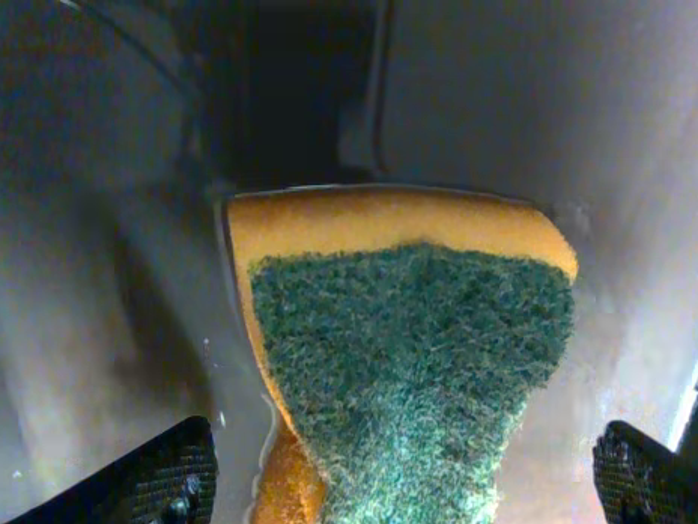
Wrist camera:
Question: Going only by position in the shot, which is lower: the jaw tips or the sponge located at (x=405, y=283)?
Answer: the jaw tips

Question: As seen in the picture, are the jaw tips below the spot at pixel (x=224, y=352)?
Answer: yes

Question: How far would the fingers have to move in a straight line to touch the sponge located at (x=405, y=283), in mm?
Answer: 37

